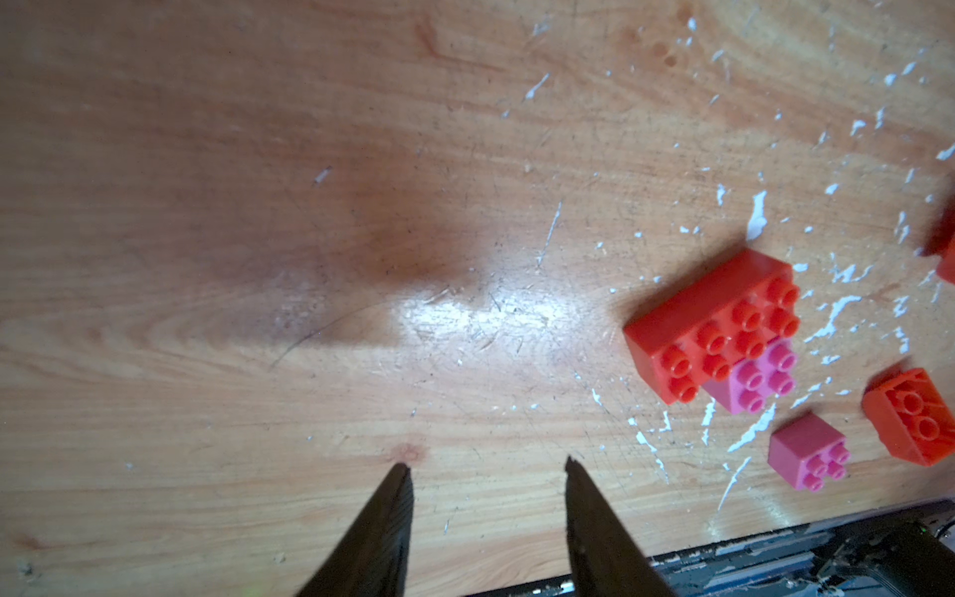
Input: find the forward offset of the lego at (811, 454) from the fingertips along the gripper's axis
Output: 72 mm
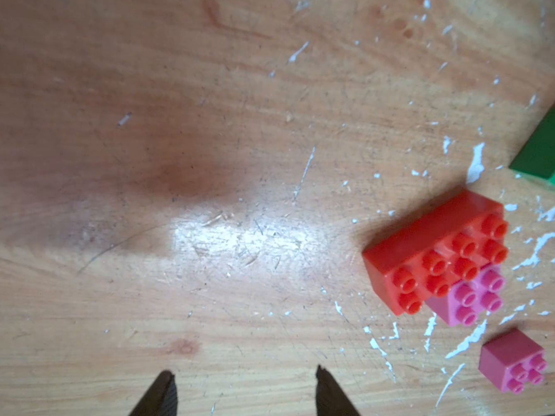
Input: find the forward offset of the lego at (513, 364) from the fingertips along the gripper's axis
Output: 74 mm
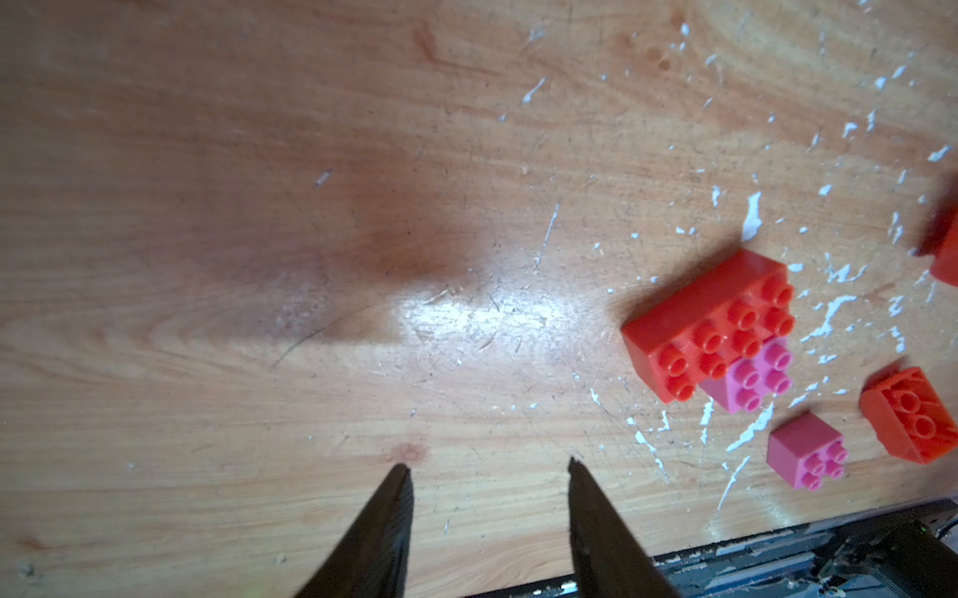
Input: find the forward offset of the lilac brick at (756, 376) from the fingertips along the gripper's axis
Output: 53 mm
